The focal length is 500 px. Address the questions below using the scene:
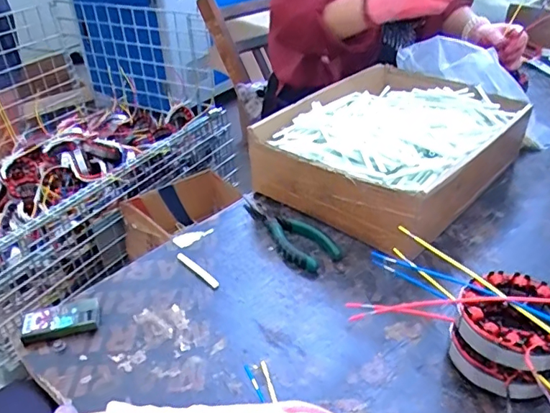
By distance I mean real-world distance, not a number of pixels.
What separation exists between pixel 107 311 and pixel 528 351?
14.73 inches

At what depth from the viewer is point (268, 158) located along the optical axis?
1.998 ft

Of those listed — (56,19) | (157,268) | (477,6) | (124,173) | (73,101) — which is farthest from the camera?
(73,101)

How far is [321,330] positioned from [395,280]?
101 millimetres

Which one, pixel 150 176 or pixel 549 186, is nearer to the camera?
pixel 549 186

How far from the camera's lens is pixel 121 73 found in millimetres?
1506

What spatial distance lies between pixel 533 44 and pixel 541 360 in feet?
3.083

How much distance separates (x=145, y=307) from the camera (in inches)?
19.45

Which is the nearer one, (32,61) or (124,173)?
(124,173)

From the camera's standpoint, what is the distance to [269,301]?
1.618 feet

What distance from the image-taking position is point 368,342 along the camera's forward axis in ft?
1.482

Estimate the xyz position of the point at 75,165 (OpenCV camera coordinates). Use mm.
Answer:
(-460, -94, 1157)

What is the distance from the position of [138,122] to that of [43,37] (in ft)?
1.292

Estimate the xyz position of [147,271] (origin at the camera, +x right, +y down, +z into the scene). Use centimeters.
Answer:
(-13.6, 6.9, 53.4)

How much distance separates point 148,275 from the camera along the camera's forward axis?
1.746 ft

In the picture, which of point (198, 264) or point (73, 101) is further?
point (73, 101)

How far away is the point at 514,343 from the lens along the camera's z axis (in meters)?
0.369

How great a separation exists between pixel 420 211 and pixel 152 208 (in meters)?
0.829

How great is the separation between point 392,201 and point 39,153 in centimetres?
108.6

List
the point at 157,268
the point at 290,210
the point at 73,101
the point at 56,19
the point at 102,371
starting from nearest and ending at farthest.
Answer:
the point at 102,371 < the point at 157,268 < the point at 290,210 < the point at 56,19 < the point at 73,101

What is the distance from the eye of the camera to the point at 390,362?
43.3 cm

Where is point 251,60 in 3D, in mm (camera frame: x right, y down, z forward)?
(-57, -364, 1248)

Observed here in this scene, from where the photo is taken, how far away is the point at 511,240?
57.1cm
